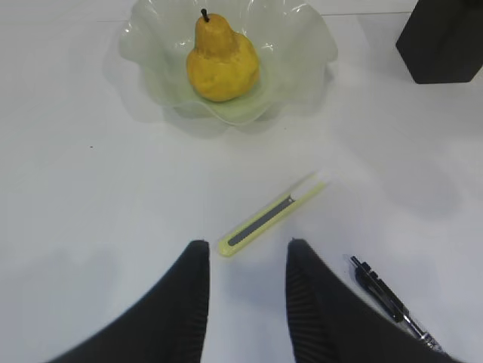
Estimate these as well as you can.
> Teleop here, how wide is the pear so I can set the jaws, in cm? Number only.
6.9
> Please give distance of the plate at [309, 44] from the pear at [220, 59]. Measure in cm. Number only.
11.1
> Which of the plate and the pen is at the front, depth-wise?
pen
